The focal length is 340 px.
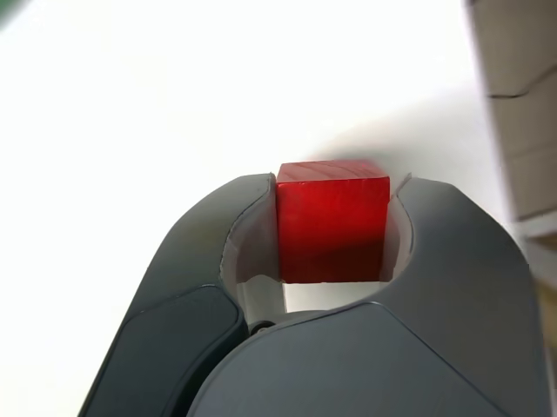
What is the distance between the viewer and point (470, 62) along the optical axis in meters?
0.227

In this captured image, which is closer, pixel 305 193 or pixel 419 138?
pixel 305 193

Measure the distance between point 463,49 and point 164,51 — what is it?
0.201 metres

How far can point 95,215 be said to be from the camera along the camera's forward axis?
260mm

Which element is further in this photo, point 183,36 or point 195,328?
point 183,36

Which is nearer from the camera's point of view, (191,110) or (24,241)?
(191,110)

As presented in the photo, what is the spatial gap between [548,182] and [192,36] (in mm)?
1311

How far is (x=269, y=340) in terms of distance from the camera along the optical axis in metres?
0.061

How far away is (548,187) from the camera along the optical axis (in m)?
1.121

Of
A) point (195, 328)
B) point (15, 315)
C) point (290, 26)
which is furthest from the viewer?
point (15, 315)

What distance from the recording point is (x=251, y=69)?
0.231 metres

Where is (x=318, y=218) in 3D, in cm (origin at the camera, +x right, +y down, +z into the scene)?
(1.4, 0.3, 11.3)

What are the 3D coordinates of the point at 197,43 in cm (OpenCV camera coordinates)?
(-5.3, -11.1, 22.7)

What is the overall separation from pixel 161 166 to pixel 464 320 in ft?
0.751

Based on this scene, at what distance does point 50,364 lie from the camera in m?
0.298

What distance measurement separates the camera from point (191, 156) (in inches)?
9.75

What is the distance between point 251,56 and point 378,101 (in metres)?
0.092

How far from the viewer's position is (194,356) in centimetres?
6.2

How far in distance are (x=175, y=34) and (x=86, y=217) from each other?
5.95 inches

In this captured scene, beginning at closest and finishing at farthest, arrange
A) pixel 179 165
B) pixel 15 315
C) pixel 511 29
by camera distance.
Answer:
pixel 179 165 → pixel 15 315 → pixel 511 29

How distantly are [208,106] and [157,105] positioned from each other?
36 millimetres

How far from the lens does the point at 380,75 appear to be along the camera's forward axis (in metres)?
0.231

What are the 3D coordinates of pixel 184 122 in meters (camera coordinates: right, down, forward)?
(-0.065, -0.062, 0.241)
